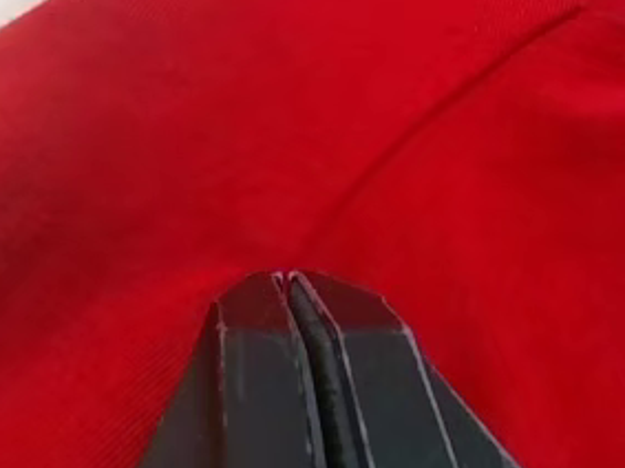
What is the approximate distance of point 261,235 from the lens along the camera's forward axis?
3.91 inches

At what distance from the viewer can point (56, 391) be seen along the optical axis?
8.4 cm

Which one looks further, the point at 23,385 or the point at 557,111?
the point at 557,111

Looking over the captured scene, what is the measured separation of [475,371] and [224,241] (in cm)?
3.0

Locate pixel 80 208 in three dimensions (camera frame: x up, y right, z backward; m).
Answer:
(0.003, -0.025, -0.091)

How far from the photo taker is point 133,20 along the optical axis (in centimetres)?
9.8

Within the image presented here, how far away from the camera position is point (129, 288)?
92 millimetres

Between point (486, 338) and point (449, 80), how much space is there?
3.4 cm

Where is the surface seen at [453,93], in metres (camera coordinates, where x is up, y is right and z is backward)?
(0.017, 0.017, -0.111)

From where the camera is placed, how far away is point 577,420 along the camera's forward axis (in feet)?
0.310

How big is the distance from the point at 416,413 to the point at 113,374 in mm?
32

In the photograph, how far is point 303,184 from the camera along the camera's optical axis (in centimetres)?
10.3

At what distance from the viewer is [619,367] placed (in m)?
0.099

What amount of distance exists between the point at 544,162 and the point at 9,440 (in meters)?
0.069

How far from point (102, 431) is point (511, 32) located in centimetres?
7.2

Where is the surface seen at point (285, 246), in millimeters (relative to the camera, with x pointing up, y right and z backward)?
(-1, -3, -100)

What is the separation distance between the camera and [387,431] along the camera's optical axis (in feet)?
0.217

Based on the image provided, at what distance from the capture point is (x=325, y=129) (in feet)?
0.347

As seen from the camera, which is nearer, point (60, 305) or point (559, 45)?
point (60, 305)
